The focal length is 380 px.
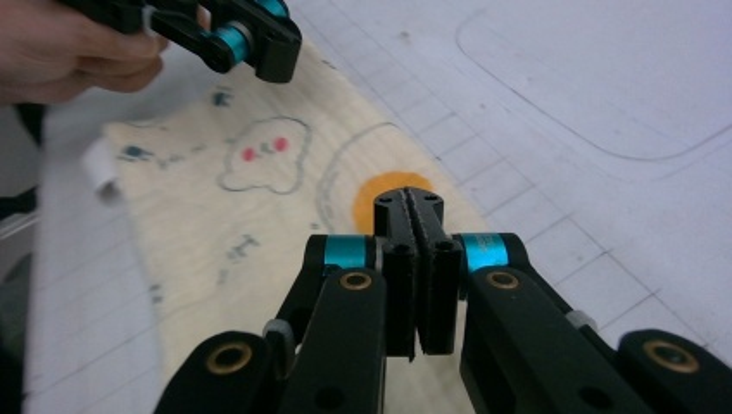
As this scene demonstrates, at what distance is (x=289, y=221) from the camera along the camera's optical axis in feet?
0.598

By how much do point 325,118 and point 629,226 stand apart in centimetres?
15.5

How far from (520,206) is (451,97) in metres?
0.075

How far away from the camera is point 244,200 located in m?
0.197

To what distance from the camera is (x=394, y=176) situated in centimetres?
17.7

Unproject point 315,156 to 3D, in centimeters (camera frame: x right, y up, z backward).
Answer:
(-2.7, 2.7, -20.1)

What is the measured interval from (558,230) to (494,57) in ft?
0.364

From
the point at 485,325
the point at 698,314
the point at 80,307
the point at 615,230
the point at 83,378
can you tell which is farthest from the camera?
the point at 80,307

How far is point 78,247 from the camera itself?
0.209 metres

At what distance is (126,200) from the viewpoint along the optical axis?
219 mm

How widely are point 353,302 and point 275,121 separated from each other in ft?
0.592

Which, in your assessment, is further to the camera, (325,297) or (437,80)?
(437,80)

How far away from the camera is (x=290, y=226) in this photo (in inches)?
7.10

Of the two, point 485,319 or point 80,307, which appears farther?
point 80,307

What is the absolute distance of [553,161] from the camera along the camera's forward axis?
16.5 centimetres

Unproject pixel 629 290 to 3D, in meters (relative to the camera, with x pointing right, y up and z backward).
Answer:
(0.092, -0.030, -0.130)

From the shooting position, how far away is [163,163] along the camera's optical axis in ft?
0.752

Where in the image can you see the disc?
(366,202)
